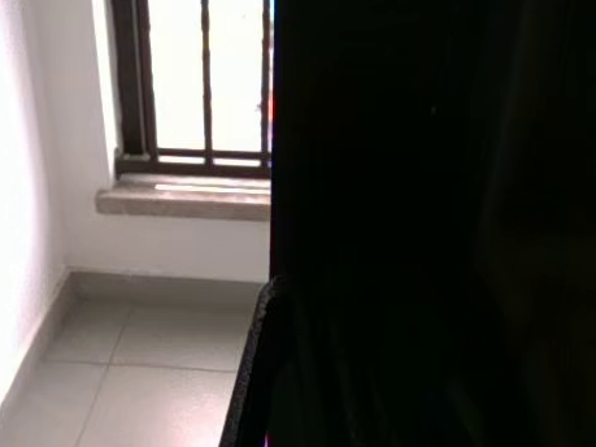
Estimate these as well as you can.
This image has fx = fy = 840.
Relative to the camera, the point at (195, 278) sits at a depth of 200 cm.
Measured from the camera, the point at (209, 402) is 167 cm away.
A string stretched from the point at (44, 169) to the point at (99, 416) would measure 60 cm.
